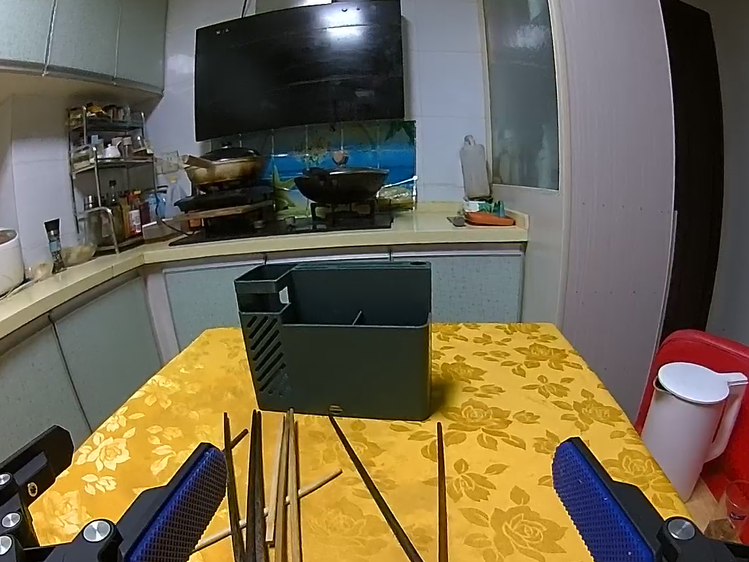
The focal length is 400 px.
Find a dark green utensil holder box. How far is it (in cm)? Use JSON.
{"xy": [337, 337], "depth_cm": 41.6}
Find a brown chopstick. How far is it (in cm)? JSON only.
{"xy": [369, 484], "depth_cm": 34.7}
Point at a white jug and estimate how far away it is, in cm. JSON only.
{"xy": [694, 411], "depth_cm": 46.9}
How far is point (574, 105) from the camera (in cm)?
70.5
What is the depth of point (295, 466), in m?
0.372
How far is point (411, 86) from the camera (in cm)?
140.4
